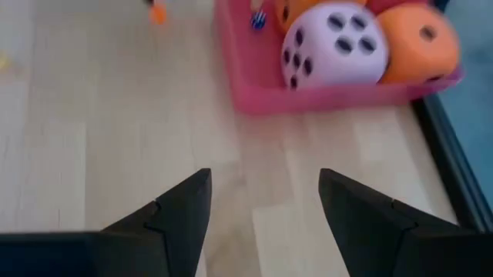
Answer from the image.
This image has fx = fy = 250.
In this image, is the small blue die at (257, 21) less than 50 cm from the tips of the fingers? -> yep
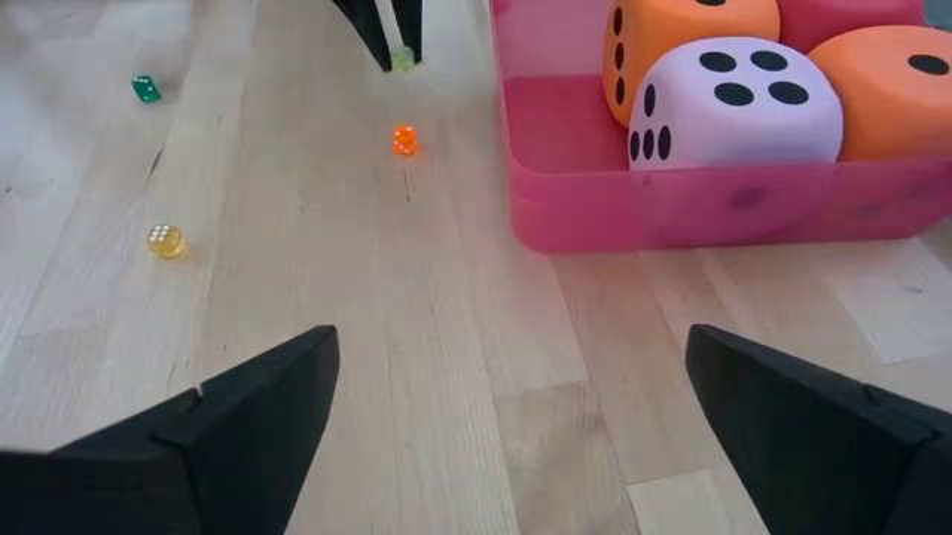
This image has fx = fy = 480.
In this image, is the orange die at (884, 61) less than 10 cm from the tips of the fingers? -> nope
